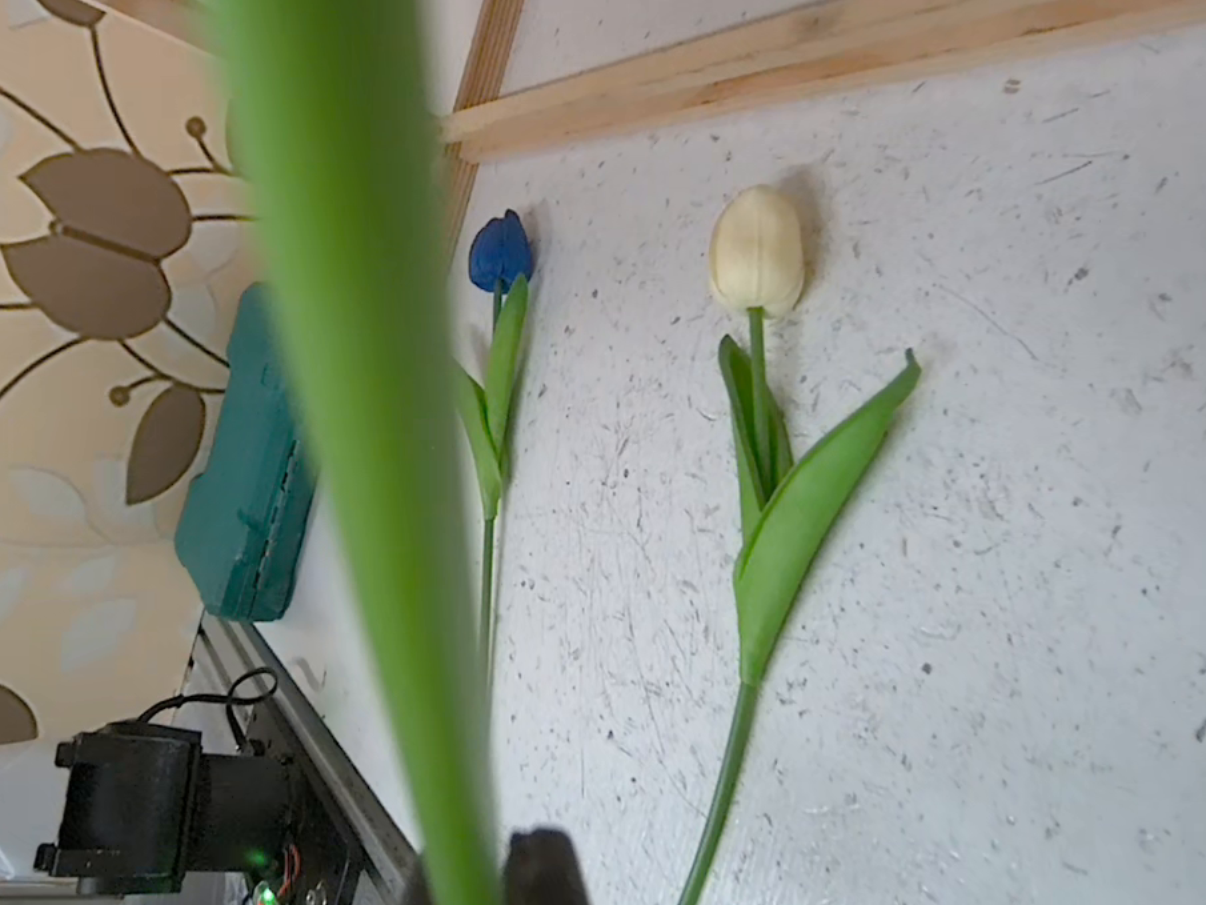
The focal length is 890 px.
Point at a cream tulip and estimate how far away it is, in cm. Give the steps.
Position in the image: (762, 227)
Opposite edges: (756, 185), (756, 308)
Size in the image = 308 - 185 = 123 px
Actual size ~ 4.2 cm
Depth = focal length * actual size / size in the image = 890 * 4.2 / 123 = 30.4 cm
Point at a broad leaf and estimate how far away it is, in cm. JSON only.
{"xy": [806, 504], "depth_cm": 29.1}
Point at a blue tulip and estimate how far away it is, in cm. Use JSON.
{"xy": [504, 260], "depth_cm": 48.5}
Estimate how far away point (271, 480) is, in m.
0.678
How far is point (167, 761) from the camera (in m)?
0.526
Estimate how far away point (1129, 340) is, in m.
0.234
